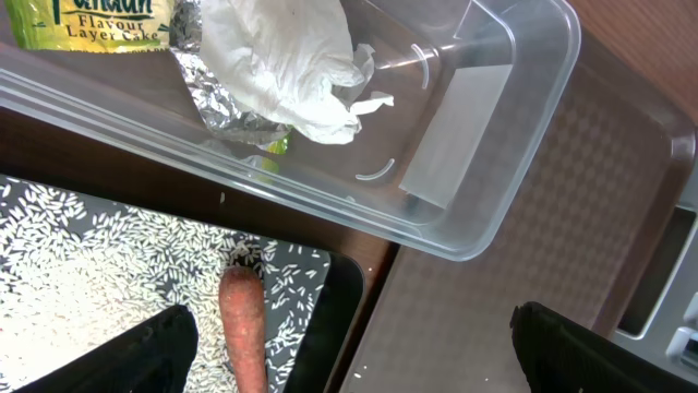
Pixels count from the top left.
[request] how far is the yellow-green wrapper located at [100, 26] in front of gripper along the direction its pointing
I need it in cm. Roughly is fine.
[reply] about 12 cm
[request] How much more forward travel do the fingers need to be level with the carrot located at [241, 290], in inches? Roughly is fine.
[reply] about 4 in
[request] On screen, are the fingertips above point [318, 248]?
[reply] no
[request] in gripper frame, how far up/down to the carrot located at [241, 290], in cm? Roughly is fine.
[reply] 7 cm down
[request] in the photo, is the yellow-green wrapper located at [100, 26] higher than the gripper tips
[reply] yes
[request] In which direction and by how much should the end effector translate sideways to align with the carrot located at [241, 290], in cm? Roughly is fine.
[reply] 6 cm to the left
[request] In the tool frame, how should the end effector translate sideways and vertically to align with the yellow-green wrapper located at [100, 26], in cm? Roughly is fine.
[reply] 12 cm to the left, 7 cm up
